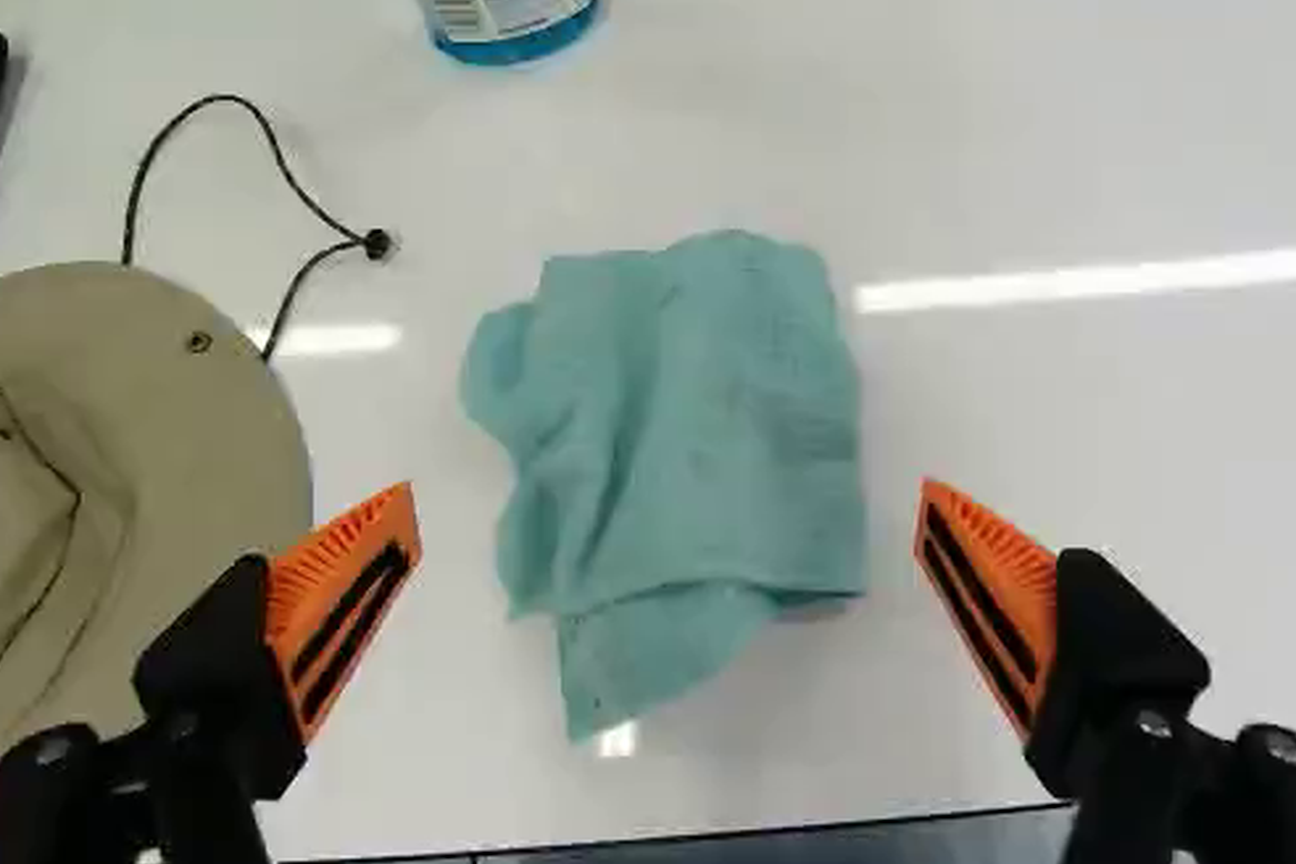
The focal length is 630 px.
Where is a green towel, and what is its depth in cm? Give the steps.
Location: (678, 399)
Edges: (631, 252), (719, 667)
Size in the image = √((719 - 631)² + (667 - 252)²) = 424 px
Real size ≈ 19.5 cm
Depth = focal length × real size / size in the image = 630 × 19.5 / 424 = 29.0 cm
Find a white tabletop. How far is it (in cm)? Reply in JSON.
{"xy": [1186, 496], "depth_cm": 29.3}
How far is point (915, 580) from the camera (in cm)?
28.6
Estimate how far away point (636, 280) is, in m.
0.32
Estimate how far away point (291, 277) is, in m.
0.36
